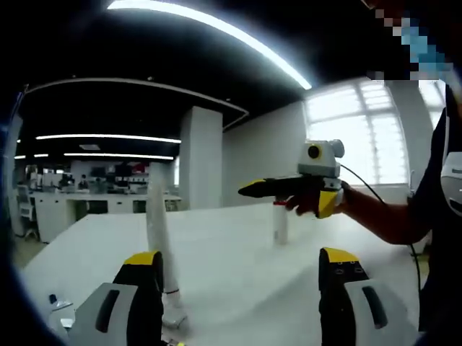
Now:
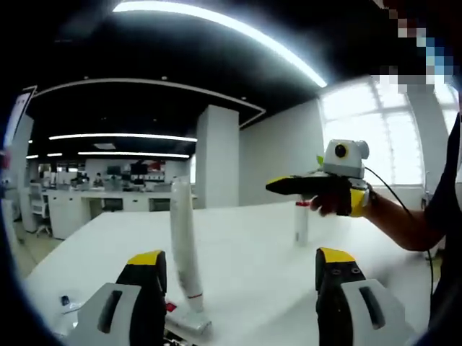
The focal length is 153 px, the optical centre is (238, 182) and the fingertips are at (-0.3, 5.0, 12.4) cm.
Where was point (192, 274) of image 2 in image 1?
[169, 272]
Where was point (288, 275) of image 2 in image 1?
[266, 272]
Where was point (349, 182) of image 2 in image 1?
[324, 181]
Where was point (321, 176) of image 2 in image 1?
[295, 177]
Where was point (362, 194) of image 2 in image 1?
[334, 195]
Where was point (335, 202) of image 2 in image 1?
[311, 201]
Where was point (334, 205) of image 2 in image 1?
[310, 204]
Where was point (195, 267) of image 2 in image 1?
[172, 264]
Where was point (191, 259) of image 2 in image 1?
[168, 257]
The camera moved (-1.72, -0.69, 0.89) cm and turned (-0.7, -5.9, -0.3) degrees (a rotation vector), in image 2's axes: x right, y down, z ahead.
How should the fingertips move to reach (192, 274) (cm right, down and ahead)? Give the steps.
In image 1: (169, 272)
Lens distortion: too large to triangulate
Estimated depth ~ 15.6 cm
Right of the camera ~ -5.6 cm
Down from the camera ~ 11.3 cm
Offset = (right, down, depth) - fingertips = (-5.6, 11.3, 15.6) - (-0.3, 5.0, 12.4) = (-5.3, 6.3, 3.2) cm
Between the fingers? no
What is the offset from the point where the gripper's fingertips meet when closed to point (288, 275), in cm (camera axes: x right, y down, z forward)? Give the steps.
In image 1: (266, 272)
Lens distortion: too large to triangulate
Estimated depth ~ 25.0 cm
Right of the camera ~ 9.9 cm
Down from the camera ~ 18.5 cm
Offset = (right, down, depth) - fingertips = (9.9, 18.5, 25.0) - (-0.3, 5.0, 12.4) = (10.2, 13.5, 12.6) cm
Between the fingers? no
